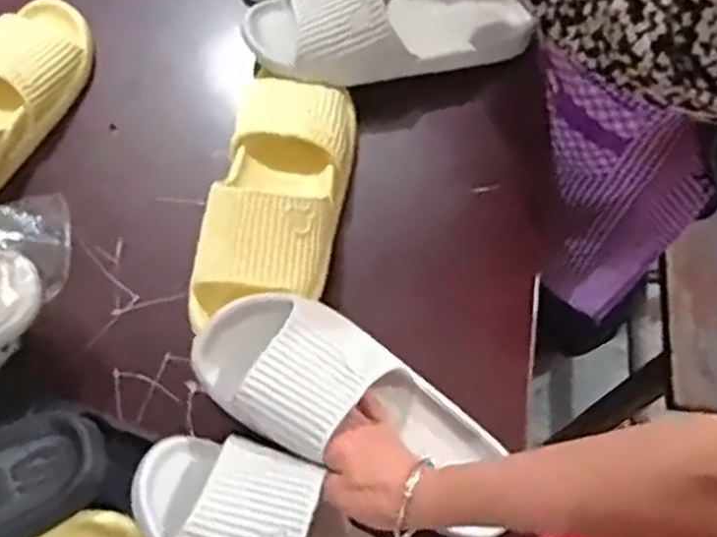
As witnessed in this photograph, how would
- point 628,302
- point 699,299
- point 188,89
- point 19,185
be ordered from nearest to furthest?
point 19,185, point 188,89, point 699,299, point 628,302

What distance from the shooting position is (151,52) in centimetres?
76.1

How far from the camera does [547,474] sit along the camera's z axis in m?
0.443

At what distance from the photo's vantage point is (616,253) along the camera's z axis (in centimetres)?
82.8

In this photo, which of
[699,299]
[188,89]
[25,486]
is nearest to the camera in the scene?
[25,486]

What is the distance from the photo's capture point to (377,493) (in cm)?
49.3

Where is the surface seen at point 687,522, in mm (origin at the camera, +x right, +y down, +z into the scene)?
(162, 127, 386)

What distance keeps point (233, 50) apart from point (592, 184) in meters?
0.370

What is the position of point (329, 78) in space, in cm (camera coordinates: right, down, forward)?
(-2.7, -16.9, 69.7)

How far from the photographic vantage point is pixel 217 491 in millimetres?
504

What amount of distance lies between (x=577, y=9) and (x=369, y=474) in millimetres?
340

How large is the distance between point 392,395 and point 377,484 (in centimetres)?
9.6

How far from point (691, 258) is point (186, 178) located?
613 millimetres

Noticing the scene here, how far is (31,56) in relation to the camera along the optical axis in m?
0.686

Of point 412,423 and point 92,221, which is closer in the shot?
point 412,423

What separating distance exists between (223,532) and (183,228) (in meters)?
0.312

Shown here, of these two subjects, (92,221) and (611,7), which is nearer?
(611,7)

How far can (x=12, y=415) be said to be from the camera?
0.598 m

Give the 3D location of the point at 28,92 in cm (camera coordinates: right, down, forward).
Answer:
(-29.5, -15.6, 67.5)

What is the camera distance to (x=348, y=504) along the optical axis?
0.497 metres

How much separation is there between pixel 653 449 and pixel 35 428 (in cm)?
39.2

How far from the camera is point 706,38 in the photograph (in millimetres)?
459

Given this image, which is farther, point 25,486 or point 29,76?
point 29,76
